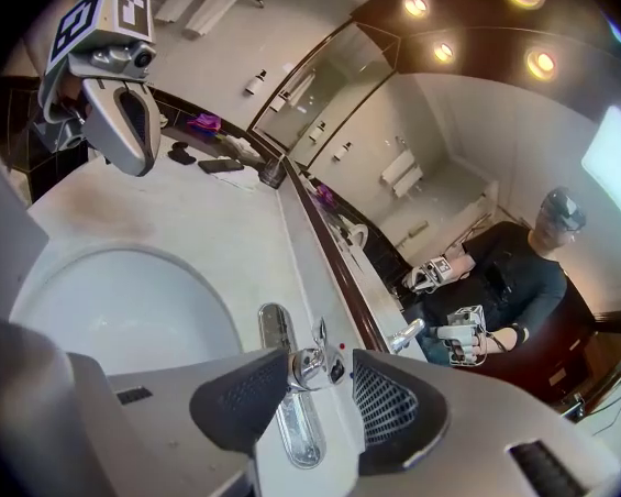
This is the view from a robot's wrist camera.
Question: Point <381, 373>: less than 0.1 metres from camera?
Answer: yes

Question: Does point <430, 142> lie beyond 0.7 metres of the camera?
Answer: yes

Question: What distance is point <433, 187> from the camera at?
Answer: Roughly 1.47 metres from the viewpoint.

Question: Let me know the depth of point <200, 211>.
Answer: It's roughly 0.36 metres from the lens.

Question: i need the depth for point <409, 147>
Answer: Point <409, 147> sits about 1.28 metres away.

